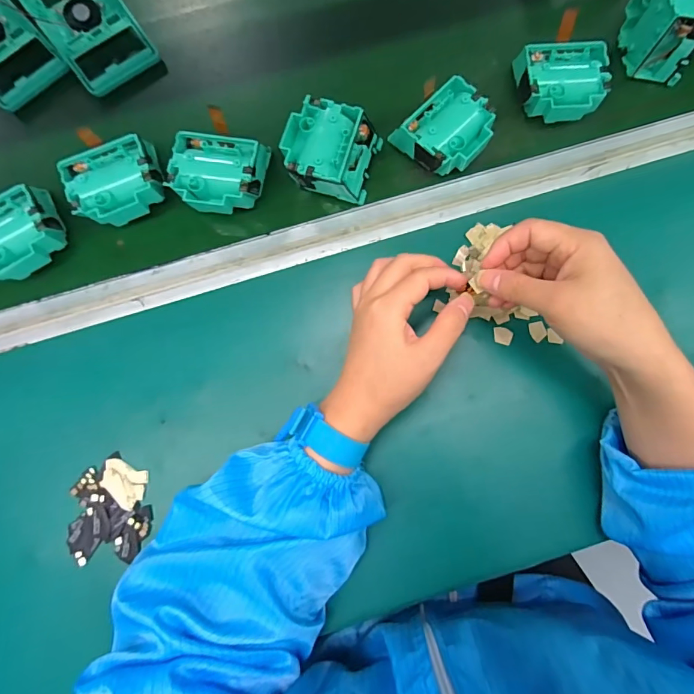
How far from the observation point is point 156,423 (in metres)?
0.387

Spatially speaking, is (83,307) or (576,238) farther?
(83,307)

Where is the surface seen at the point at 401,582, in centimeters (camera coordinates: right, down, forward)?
(5.0, 20.1, 37.7)

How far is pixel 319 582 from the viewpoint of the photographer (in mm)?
316

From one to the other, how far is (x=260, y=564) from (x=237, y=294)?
0.724ft

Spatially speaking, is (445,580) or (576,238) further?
(445,580)

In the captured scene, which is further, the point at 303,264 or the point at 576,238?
the point at 303,264

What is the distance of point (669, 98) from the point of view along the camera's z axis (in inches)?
15.62

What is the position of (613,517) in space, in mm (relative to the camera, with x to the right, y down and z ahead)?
(207, 131, 319)

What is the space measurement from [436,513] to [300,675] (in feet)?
0.499

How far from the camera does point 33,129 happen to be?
1.494 feet

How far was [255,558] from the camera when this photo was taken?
0.950ft

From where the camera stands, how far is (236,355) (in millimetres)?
389

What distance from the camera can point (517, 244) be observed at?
290mm

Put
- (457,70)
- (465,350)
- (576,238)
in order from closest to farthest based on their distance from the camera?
(576,238) → (465,350) → (457,70)

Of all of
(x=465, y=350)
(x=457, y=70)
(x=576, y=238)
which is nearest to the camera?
(x=576, y=238)

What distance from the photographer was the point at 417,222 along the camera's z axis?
1.267 feet

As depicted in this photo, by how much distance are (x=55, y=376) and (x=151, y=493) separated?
0.153 metres

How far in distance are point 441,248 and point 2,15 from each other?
0.512 meters

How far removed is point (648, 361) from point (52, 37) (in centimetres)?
60.4

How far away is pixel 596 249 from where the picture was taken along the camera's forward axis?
10.32 inches

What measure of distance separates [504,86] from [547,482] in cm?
37.9

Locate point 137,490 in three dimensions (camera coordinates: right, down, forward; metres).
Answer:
(-0.172, 0.118, 0.380)
